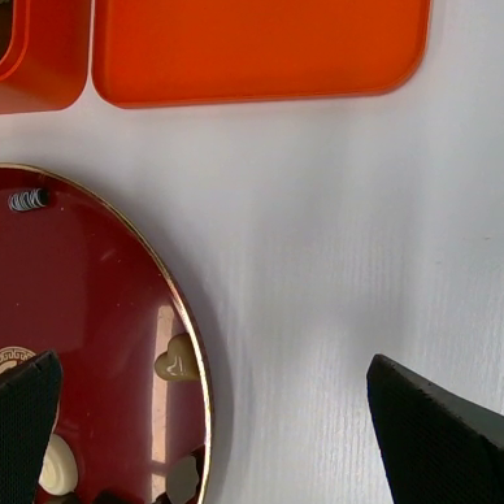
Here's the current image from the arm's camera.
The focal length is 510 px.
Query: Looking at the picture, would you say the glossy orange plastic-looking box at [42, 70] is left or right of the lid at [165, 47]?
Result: Left.
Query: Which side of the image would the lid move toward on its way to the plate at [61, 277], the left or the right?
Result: Left.
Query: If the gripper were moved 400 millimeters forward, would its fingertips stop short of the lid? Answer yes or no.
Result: No.
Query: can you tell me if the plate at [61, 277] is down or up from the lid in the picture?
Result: Down.
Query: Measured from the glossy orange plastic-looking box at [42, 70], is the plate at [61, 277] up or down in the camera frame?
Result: Down.
